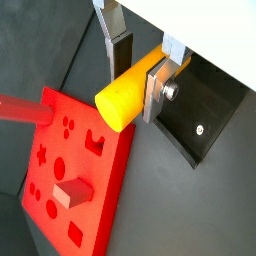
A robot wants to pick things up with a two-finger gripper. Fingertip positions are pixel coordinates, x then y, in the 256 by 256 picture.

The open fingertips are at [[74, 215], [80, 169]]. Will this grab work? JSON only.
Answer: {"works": true}

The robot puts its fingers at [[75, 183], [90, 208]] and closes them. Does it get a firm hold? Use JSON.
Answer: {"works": false, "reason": "finger_hits_object"}

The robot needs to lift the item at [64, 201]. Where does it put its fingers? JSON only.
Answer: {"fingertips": [[66, 179], [85, 206]]}

